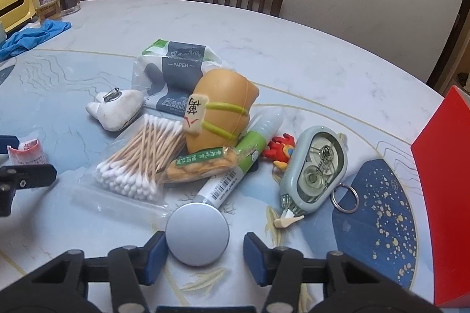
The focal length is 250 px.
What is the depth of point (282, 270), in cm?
7.8
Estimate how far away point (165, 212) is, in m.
0.171
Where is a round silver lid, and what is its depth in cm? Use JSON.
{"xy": [197, 229], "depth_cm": 14.4}
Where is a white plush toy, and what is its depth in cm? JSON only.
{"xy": [115, 108], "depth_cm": 20.9}
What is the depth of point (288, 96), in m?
0.273
